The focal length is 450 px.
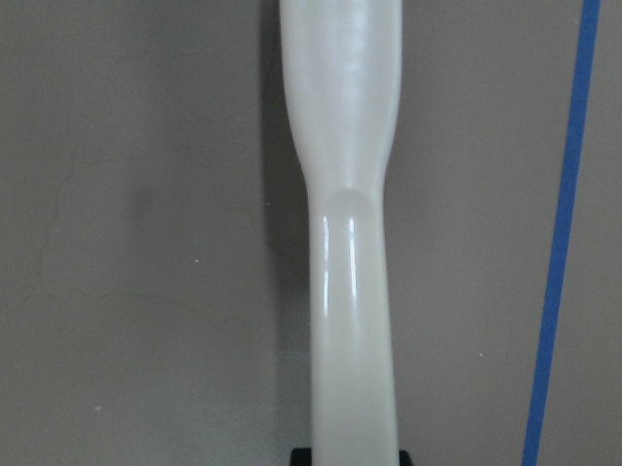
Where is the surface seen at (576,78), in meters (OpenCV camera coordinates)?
(0.145, -0.084, 0.246)

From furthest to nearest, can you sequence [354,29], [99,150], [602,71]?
[602,71] → [99,150] → [354,29]

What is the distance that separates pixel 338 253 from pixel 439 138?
0.138 m

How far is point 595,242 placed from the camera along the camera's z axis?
10.36 inches

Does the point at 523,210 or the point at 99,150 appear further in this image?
the point at 523,210

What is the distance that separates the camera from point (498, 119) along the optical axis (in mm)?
245

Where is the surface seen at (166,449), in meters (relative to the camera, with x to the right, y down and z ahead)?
(-0.083, 0.124, 0.256)

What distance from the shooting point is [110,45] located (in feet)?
0.720

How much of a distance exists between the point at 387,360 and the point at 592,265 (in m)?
0.193

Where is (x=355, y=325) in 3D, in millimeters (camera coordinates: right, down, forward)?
(13, 28, 133)

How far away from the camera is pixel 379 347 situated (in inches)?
5.32

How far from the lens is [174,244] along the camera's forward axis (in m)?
0.238

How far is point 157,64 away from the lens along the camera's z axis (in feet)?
0.731

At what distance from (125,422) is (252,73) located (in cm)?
20.3

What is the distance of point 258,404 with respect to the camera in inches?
10.14

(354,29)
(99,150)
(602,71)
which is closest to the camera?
(354,29)

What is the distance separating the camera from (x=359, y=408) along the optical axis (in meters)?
0.134

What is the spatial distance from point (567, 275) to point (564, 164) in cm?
6.5

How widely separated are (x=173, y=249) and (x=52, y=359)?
89 mm

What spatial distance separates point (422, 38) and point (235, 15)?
96mm

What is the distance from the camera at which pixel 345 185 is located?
0.444ft

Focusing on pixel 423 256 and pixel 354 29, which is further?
pixel 423 256
